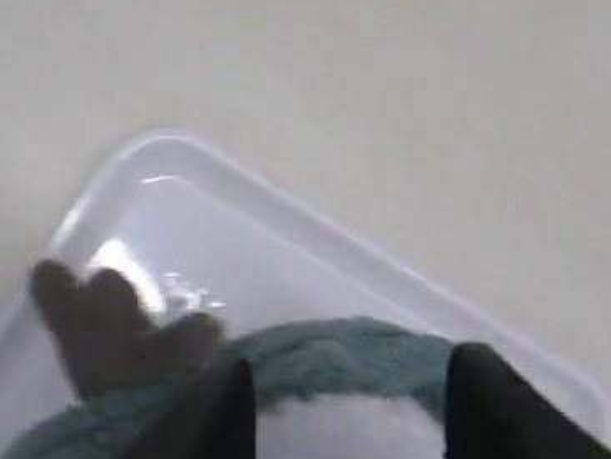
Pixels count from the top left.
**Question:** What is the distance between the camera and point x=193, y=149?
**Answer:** 0.365 m

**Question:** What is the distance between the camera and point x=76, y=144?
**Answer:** 0.359 m

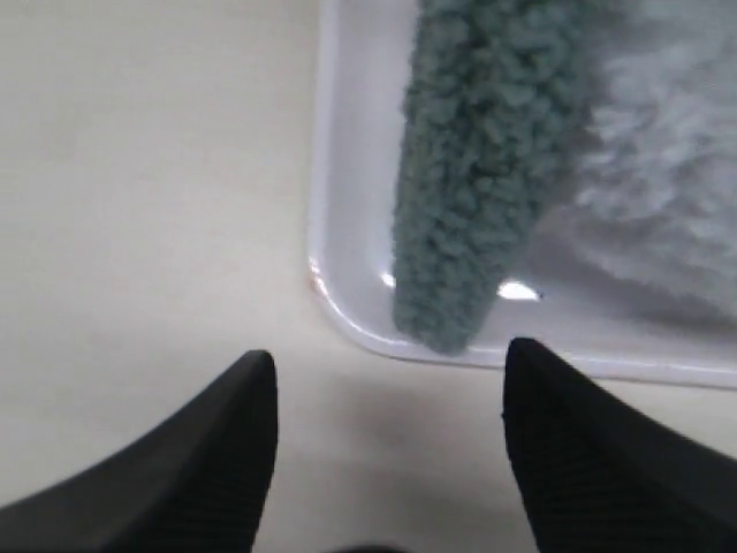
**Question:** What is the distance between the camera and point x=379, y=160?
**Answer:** 0.198 m

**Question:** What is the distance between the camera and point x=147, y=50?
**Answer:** 0.216 m

